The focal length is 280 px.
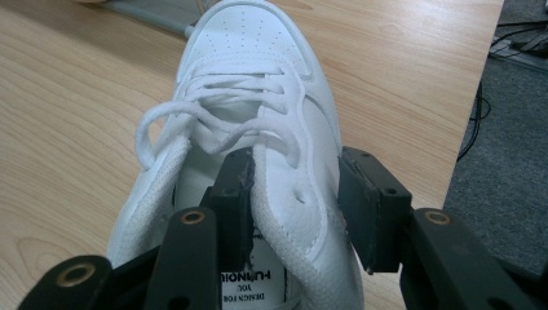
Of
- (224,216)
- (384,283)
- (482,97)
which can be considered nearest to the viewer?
(224,216)

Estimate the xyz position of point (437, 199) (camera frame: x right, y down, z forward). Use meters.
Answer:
(0.107, 0.029, 0.182)

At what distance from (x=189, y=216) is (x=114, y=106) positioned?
0.198 m

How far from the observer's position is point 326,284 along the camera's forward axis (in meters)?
0.076

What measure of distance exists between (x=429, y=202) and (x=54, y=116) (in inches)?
11.36

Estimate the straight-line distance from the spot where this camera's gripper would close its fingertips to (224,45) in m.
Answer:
0.093

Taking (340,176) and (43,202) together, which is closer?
(340,176)

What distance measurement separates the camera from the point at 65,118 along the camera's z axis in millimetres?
225

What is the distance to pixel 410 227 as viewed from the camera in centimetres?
7.0

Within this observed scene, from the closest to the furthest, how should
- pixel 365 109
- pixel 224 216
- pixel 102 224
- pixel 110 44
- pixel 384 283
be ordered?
pixel 224 216, pixel 384 283, pixel 102 224, pixel 365 109, pixel 110 44

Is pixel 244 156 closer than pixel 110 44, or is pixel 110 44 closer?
pixel 244 156

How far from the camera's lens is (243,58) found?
5.77 inches

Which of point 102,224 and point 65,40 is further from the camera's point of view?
point 65,40

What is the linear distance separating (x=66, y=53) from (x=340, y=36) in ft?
0.813

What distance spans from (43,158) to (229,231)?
212mm

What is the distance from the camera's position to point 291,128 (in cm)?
10.3

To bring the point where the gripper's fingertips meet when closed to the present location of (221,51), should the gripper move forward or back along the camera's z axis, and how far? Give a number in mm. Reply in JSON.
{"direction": "forward", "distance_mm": 47}

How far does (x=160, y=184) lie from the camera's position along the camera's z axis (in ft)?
0.308

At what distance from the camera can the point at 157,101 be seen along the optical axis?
0.743ft

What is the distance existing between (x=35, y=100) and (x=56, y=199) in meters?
0.098

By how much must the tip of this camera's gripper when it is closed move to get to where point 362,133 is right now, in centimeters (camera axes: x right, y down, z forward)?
(5.6, -2.2, 9.2)

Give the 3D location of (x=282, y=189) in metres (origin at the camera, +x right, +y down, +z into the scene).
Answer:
(0.003, 0.011, 0.086)

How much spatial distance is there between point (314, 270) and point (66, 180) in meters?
0.205

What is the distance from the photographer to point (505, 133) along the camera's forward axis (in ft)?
3.129

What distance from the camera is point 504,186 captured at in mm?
881

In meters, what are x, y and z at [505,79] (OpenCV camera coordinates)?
(0.868, -0.280, 1.039)

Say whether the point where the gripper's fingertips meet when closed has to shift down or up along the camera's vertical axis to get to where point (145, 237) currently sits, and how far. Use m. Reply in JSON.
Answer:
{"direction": "down", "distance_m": 0.020}
